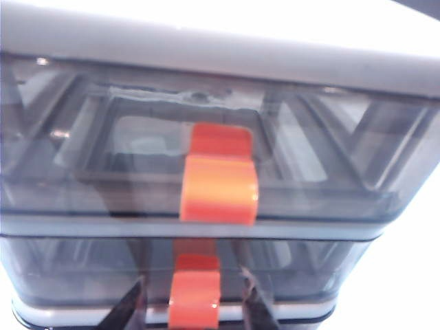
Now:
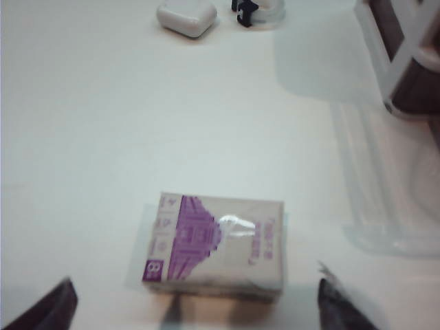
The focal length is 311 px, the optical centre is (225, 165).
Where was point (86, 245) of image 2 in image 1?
out of view
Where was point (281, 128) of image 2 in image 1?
out of view
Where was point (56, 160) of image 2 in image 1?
out of view
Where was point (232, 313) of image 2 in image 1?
out of view
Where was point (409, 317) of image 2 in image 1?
out of view
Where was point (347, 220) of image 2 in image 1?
out of view
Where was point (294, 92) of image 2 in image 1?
out of view
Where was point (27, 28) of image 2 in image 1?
out of view
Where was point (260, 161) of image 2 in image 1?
out of view
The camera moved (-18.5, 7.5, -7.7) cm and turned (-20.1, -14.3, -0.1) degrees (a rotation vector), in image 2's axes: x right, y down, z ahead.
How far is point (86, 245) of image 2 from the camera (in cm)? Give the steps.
In image 1: out of view, so can't triangulate
Estimated depth ~ 20.7 cm
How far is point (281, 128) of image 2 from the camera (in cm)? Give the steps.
In image 1: out of view, so can't triangulate
Estimated depth ~ 25.8 cm
